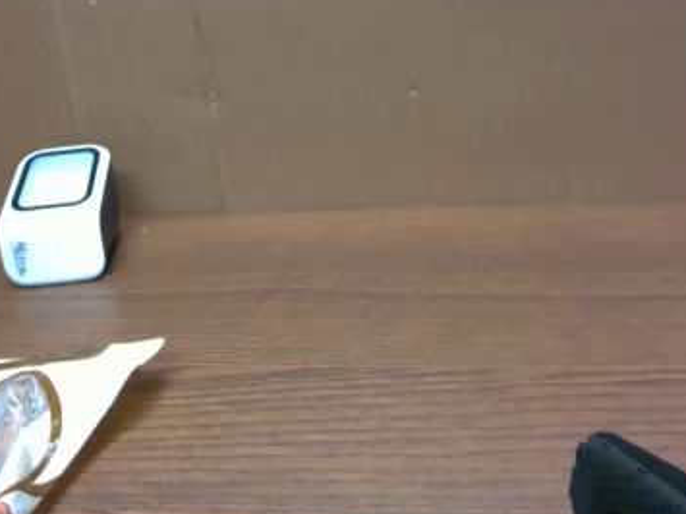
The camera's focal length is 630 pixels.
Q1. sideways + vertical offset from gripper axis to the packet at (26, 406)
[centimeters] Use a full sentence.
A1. Aligning the claw with the packet at (26, 406) in the gripper's frame takes 13.8 cm left and 15.7 cm down.

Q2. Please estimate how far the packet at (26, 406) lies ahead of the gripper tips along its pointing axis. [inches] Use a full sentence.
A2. Depth-wise, along the approach, the packet at (26, 406) lies in front of the fingers by 7.7 in.

